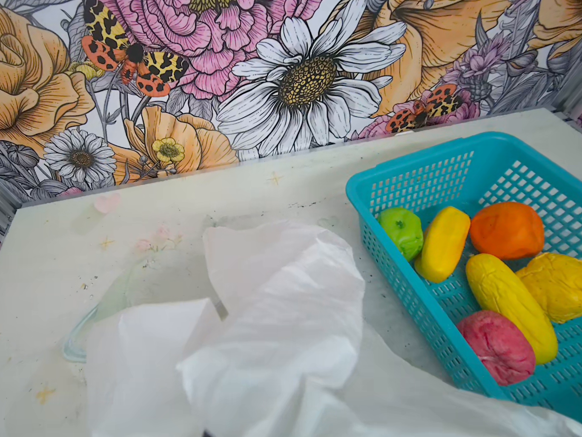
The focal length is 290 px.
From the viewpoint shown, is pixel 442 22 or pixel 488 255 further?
pixel 442 22

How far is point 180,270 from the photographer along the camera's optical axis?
0.44 meters

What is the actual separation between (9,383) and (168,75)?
476mm

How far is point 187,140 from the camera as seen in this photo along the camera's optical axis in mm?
536

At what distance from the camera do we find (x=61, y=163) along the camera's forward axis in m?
0.49

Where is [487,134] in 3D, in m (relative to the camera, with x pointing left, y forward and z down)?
(-0.276, 0.470, -0.114)

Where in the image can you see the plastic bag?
(284, 323)

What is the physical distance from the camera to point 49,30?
1.140ft

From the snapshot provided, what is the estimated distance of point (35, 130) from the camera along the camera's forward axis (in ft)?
1.42

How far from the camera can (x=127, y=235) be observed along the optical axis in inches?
18.53

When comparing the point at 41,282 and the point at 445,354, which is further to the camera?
the point at 41,282

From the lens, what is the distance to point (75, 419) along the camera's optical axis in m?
0.31

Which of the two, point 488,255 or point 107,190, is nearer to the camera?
point 488,255

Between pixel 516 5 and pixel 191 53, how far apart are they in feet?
1.75

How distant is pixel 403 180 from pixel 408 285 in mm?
169

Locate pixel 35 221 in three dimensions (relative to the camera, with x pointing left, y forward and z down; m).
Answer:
(0.494, 0.477, 0.006)

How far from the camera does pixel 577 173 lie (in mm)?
581

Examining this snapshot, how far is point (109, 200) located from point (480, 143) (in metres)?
0.63
